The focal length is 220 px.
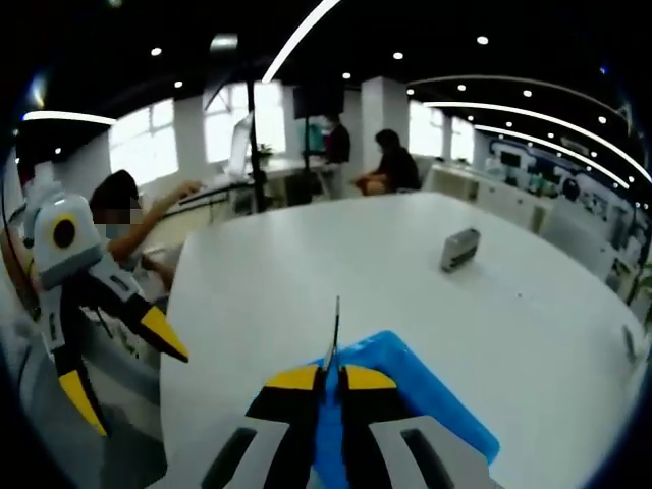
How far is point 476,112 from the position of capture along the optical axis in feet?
11.032

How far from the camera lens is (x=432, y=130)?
3989mm

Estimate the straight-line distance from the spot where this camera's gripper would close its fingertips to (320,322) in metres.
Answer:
0.159

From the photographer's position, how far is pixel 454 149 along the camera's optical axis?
440.3cm

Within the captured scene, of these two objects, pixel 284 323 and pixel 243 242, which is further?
pixel 243 242

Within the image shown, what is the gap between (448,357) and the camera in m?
0.219

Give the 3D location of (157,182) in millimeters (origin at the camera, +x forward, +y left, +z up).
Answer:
(2864, 3144, 1424)

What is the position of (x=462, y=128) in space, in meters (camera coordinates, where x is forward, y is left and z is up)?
(4.183, -3.559, 3.518)

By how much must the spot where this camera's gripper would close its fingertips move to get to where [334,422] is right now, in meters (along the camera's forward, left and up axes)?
(0.036, -0.001, -0.090)

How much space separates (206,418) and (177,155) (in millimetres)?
4236

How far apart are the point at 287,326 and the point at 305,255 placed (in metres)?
0.191

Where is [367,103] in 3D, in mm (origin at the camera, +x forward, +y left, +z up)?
(3176, -707, 2887)

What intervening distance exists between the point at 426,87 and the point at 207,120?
415.8 centimetres

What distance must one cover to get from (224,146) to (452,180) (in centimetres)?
373.6

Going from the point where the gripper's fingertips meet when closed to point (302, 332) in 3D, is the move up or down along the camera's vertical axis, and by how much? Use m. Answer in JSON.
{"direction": "down", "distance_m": 0.031}

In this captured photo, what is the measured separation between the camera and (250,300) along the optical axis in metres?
0.320

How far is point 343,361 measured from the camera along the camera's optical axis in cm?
18.3

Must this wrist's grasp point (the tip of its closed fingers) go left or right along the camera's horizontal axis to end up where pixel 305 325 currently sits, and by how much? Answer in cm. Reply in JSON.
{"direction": "left", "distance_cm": 3.5}

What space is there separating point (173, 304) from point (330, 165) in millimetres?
2054

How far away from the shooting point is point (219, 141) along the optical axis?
305.7 cm

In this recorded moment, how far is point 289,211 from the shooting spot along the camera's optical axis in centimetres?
69.0

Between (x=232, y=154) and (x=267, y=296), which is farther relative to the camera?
(x=232, y=154)

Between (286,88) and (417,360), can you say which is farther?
(286,88)

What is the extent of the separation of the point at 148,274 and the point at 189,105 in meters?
3.646

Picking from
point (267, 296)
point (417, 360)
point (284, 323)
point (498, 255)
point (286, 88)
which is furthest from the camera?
point (286, 88)

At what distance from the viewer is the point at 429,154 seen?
13.909 ft

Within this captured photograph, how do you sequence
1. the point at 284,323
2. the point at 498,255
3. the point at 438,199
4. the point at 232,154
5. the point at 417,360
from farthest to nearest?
the point at 438,199 → the point at 232,154 → the point at 498,255 → the point at 284,323 → the point at 417,360
